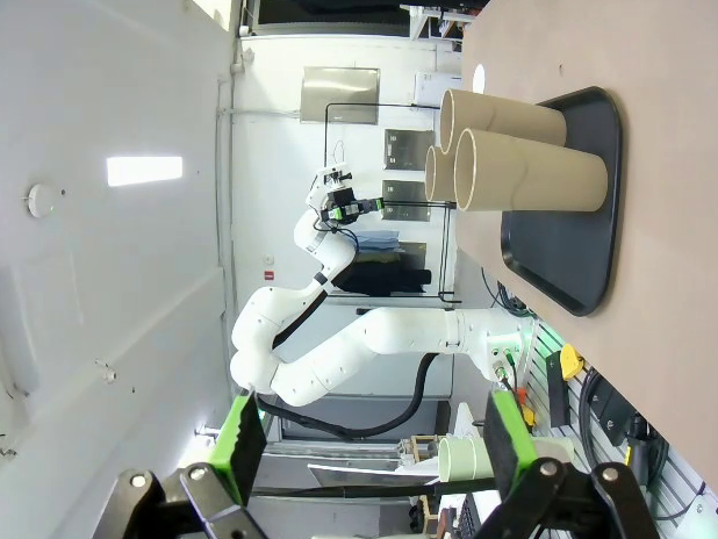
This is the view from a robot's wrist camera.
what depth is the surface at [145, 138] at
Report lengths in metres. 2.75
what depth is the surface at [48, 141] at
Report lengths in metres. 1.66
what depth is the surface at [674, 397] at
Report lengths in metres. 0.27
what depth is the surface at [460, 454] at
Report lengths in metres. 0.66
what depth is the surface at [699, 444] at
Report lengths in metres. 0.23
what depth is the surface at [78, 290] at
Report lengths in metres. 2.01
What's the z-distance of the surface at [415, 274] from the camera in metres? 4.50
